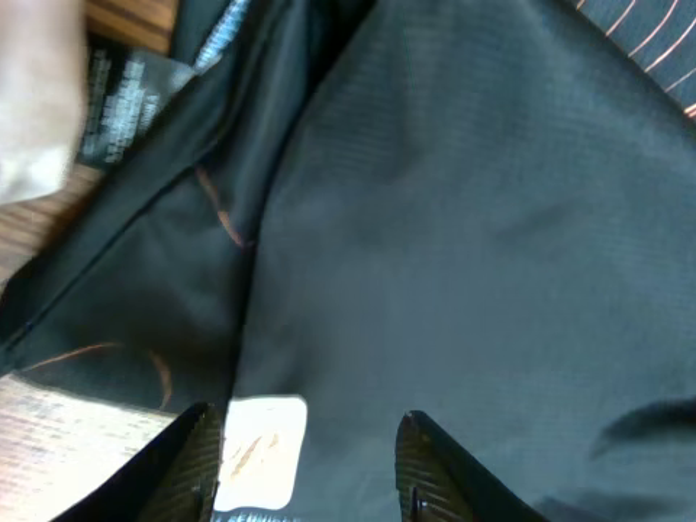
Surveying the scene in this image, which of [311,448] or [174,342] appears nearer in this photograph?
[174,342]

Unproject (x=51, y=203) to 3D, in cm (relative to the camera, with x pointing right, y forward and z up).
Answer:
(-7.6, 11.4, 1.5)

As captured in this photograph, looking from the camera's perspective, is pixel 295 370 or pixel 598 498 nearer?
pixel 295 370

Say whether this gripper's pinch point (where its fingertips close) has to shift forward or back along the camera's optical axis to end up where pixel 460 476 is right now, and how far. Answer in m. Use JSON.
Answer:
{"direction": "back", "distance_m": 0.028}

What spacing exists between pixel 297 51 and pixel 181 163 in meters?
0.039

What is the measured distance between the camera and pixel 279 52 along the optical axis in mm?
111

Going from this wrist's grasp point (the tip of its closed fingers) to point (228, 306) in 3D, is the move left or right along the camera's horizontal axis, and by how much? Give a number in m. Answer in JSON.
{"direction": "left", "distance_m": 0.026}

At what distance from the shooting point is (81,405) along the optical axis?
134 mm

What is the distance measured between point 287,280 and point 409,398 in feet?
0.189

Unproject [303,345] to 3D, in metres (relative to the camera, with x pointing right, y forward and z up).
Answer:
(-0.013, 0.137, -0.025)

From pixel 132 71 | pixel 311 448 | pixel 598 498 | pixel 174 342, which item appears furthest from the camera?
pixel 598 498

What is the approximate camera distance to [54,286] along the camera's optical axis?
0.370ft

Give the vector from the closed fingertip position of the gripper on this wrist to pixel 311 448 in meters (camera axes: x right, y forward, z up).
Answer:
(-0.004, 0.056, -0.026)

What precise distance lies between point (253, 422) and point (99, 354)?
0.050m

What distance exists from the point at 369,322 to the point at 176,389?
0.193 ft

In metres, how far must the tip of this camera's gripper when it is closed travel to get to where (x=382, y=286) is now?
0.053

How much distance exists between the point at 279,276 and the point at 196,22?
0.066 metres

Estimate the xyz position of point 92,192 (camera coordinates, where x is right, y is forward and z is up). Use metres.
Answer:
(-0.065, 0.115, 0.018)

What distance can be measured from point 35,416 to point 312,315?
0.288 ft

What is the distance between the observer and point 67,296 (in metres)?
0.115

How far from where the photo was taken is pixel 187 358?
0.130 meters

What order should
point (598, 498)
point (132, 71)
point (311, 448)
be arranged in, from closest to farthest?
point (132, 71) → point (311, 448) → point (598, 498)

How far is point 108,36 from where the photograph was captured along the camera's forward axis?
0.104 m

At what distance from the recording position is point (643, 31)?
0.434 feet

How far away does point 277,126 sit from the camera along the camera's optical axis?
11.7cm

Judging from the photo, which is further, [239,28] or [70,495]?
[70,495]

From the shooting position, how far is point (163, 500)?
0.061 metres
